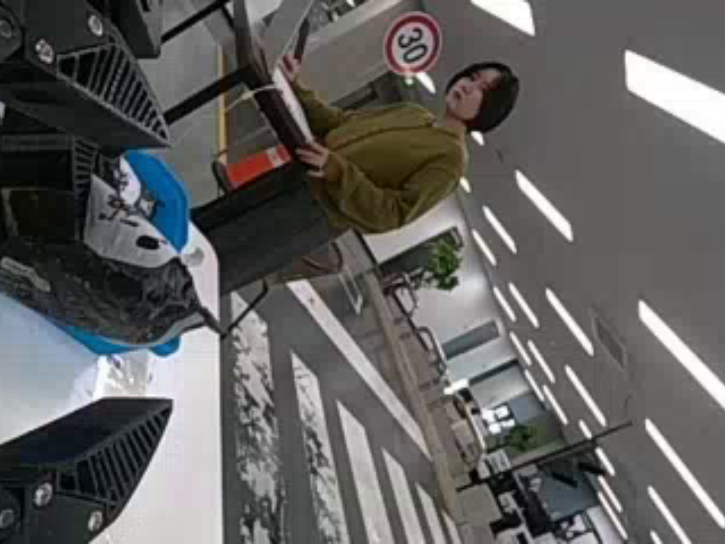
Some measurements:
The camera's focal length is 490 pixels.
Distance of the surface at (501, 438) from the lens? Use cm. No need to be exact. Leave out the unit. 844
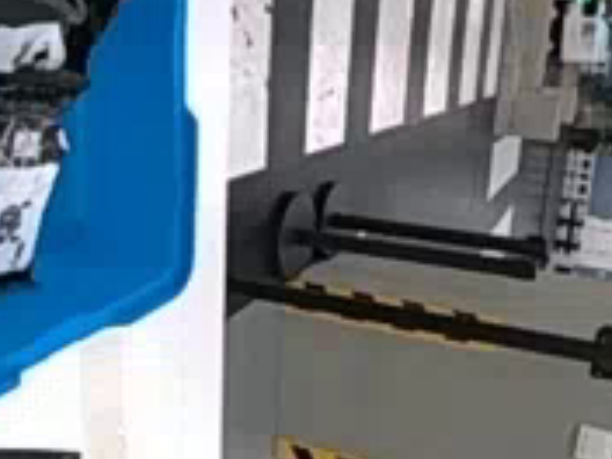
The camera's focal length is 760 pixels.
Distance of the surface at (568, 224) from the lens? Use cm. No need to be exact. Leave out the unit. 1284
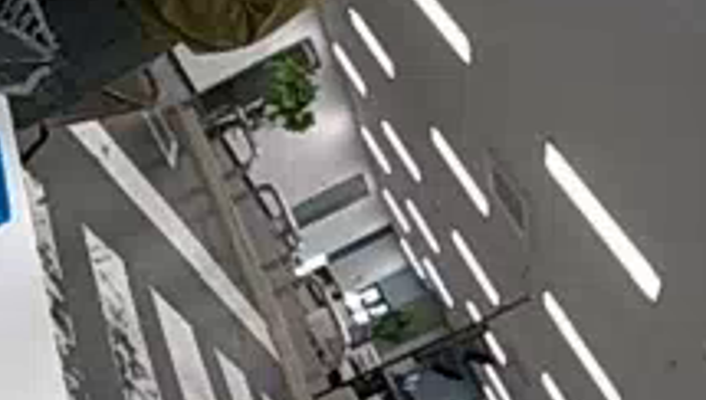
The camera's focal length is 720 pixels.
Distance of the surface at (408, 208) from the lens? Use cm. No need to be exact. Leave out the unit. 858
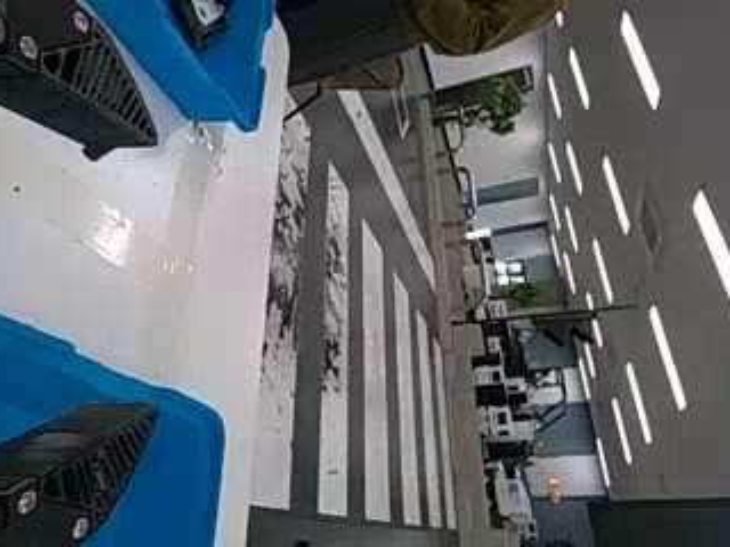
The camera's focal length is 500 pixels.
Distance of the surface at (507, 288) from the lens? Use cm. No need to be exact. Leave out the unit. 823
